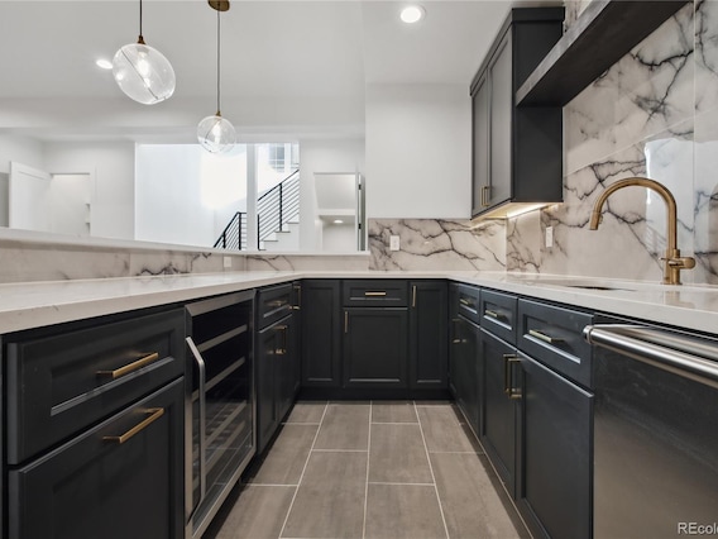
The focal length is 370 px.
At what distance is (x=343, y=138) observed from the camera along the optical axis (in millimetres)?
5397

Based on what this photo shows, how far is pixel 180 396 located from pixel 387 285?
1.76 meters

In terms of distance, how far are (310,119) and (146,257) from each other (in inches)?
111

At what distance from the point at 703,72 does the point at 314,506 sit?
2.10 m

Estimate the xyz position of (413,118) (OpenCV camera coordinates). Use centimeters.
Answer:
(45, -124, 304)

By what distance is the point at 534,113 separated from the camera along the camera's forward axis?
222 centimetres

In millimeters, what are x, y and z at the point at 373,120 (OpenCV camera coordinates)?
(119, -1217, 3037)

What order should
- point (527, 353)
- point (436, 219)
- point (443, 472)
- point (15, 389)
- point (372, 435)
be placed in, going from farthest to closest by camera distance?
point (436, 219), point (372, 435), point (443, 472), point (527, 353), point (15, 389)

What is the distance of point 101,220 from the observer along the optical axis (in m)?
5.44

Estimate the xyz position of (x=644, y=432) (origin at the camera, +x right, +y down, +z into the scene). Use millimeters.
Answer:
(530, 302, 693)

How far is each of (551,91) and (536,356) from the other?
1576mm

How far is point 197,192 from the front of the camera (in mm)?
8308

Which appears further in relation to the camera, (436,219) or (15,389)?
(436,219)

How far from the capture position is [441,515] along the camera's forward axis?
143 centimetres

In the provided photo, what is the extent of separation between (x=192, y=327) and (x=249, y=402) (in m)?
0.66

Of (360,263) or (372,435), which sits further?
(360,263)

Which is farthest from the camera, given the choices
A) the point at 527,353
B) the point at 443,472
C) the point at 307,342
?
the point at 307,342

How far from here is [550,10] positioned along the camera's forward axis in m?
2.13

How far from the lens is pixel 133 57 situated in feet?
6.62

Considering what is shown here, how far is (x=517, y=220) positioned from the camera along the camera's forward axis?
9.31 ft

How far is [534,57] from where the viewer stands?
2157 mm

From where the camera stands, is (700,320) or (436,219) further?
(436,219)

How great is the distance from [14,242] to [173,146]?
6.60 metres
